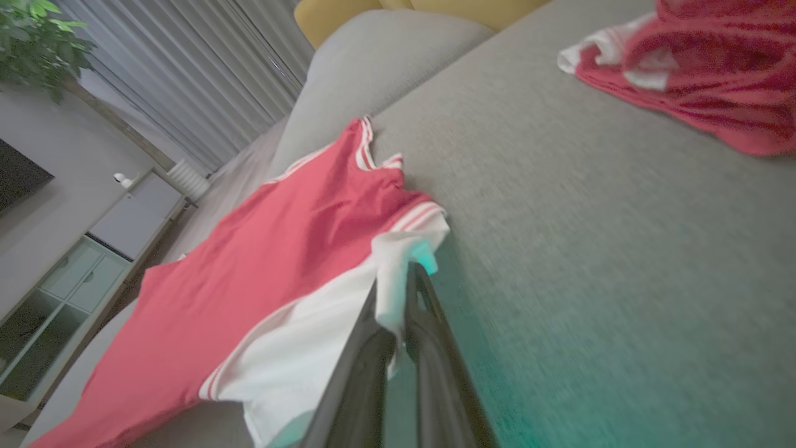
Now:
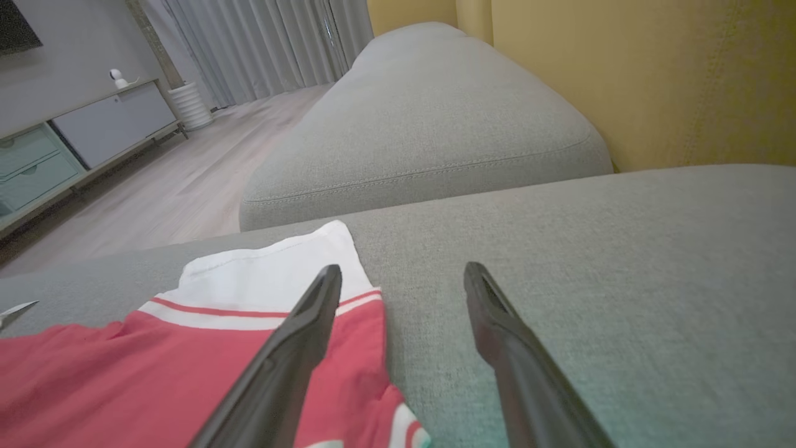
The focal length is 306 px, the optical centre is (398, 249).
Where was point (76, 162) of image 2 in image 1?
[120, 258]
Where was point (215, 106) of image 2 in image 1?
[208, 172]
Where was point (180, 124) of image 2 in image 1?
[187, 198]
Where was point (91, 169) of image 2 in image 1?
[133, 260]
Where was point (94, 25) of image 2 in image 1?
[85, 144]
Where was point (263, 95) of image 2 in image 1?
[244, 145]
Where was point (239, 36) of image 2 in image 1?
[203, 103]
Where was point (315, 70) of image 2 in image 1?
[277, 102]
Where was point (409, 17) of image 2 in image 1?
[338, 20]
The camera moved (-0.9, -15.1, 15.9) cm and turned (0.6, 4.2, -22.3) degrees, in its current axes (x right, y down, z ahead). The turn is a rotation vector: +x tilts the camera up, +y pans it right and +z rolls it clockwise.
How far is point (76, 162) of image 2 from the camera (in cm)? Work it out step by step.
Same point in image 1: (120, 258)
Lens distortion: too large to triangulate
Estimated depth ≈ 171.7 cm
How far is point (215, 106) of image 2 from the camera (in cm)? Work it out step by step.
Same point in image 1: (208, 172)
Lens distortion: small
With the camera's turn undone = (208, 172) rotated by (-0.6, -4.2, 22.3) degrees = (222, 98)
Parallax in y = 98 − 106 = -8 px, too small to triangulate
Estimated depth ≈ 342.2 cm
